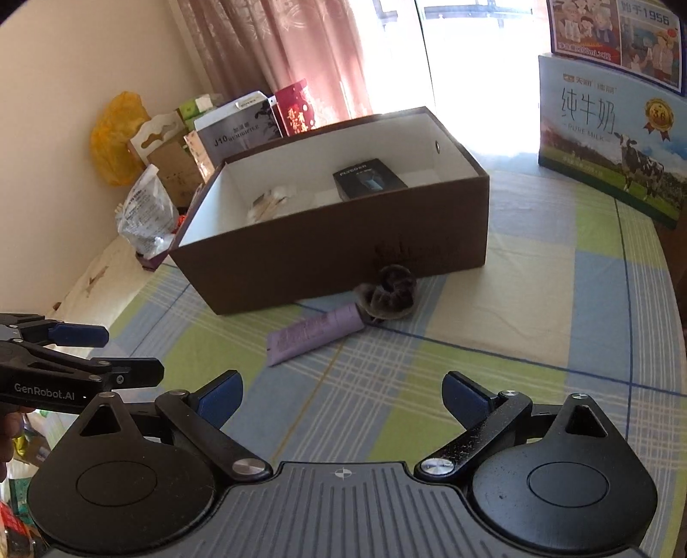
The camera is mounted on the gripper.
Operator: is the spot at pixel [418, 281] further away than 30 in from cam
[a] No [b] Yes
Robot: a
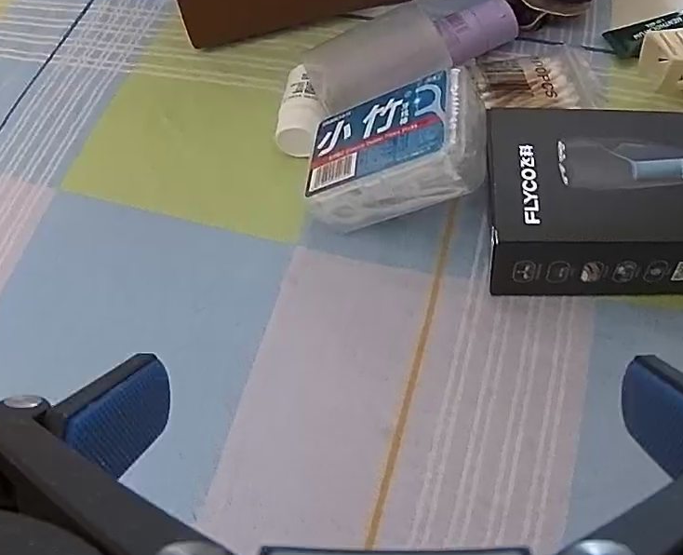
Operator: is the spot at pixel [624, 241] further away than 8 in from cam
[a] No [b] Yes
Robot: b
